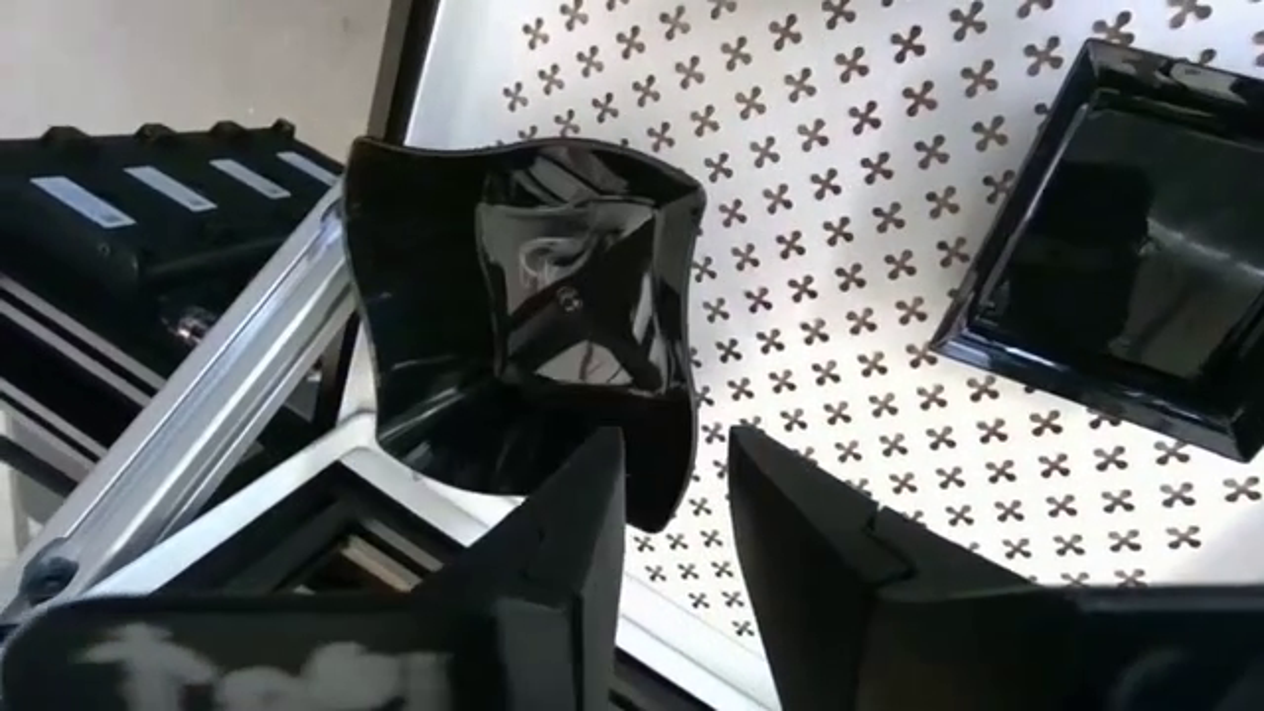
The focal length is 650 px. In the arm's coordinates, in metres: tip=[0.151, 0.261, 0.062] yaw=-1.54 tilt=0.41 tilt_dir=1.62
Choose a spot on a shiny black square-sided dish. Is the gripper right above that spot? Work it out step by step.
Shiny black square-sided dish: at (1108, 307)
Going straight down, the gripper lands at: (774, 340)
Offset right in the picture ≈ 0.068 m
Offset up in the picture ≈ 0.019 m
Picture right, in the arm's axes = (cos(yaw), sin(yaw)) = (cos(-1.54), sin(-1.54)) = (0.031, -1.000)
Picture up, in the arm's axes = (-sin(yaw), cos(yaw)) = (1.000, 0.031)
Move = offset right * picture right + offset up * picture up = 0.068 * (0.031, -1.000) + 0.019 * (1.000, 0.031) = (0.021, -0.067) m
New position = tip + move = (0.151, 0.261) + (0.021, -0.067) = (0.172, 0.194) m
Length of the move = sqrt(0.021^2 + (-0.067)^2) = 0.070 m
Lined up (within 0.02 m)? 0.070 >= 0.02, so no
